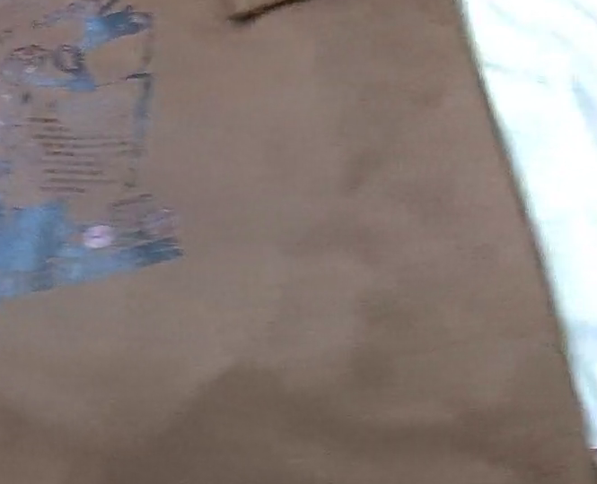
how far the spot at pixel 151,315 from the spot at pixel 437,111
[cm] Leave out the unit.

18.6

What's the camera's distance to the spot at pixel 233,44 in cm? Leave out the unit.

38.0

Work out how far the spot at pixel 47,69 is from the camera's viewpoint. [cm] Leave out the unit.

39.8

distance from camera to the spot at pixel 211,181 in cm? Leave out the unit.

35.8

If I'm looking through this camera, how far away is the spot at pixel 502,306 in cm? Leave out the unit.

32.8

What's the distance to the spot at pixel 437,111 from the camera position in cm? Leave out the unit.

36.2

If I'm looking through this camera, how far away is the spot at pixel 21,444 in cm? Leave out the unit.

34.3

